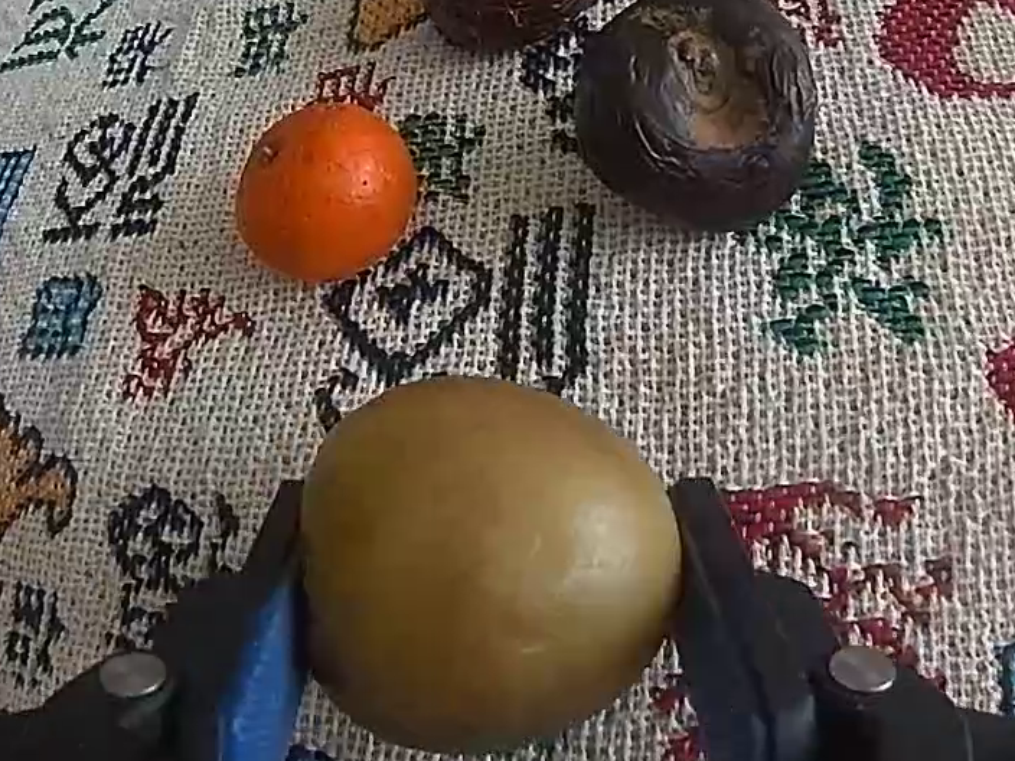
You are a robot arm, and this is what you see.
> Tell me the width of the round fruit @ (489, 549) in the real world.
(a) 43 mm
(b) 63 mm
(a) 43 mm
